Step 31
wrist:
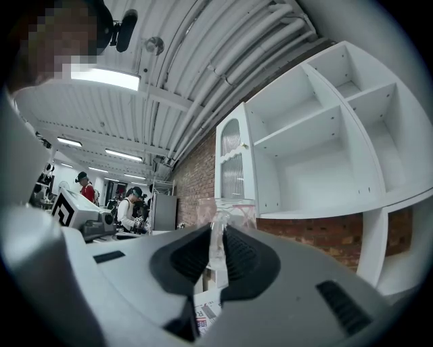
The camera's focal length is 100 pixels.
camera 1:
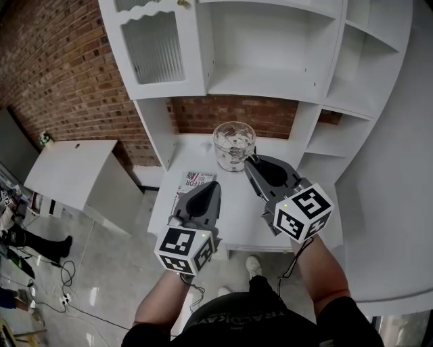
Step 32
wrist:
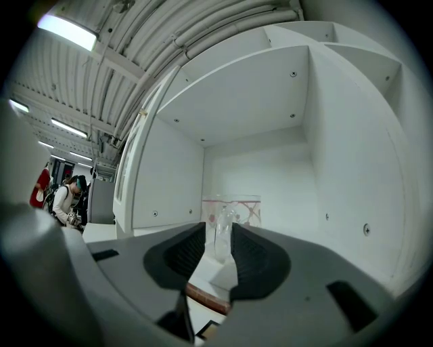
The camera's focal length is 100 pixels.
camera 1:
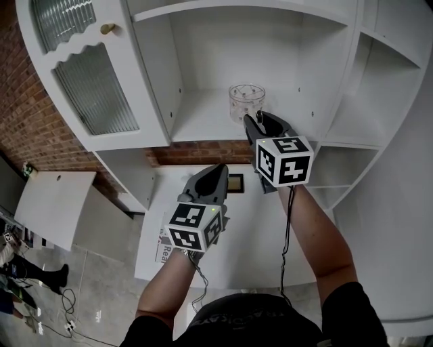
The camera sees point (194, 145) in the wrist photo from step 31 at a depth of 220.6 cm.
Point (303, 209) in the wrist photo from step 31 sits 41.2 cm from the camera.
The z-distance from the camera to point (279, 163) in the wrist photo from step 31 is 56.9 cm.
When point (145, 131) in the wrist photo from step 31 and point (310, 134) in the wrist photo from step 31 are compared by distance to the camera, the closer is point (310, 134) in the wrist photo from step 31.
